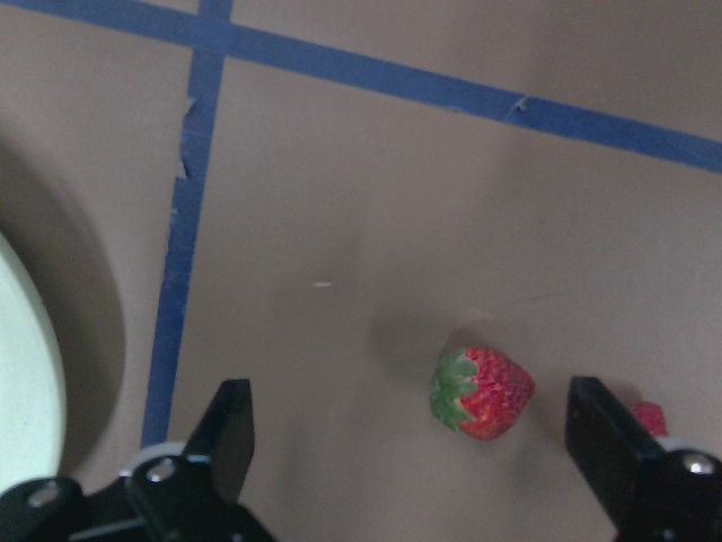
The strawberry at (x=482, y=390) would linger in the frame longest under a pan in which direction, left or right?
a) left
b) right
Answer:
b
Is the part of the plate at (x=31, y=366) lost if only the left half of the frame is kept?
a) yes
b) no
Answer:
b
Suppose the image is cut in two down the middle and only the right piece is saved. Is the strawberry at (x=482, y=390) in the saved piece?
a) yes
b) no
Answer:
a
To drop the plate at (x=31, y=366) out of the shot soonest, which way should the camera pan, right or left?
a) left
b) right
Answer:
b
